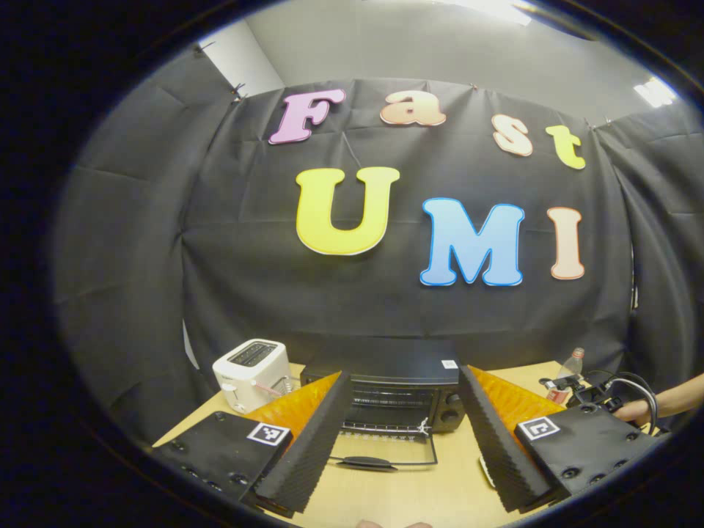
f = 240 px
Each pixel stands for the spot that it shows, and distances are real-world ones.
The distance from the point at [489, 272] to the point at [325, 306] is 56cm.
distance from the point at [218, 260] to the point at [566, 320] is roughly 138cm
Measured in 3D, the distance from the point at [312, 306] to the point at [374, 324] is 22cm.
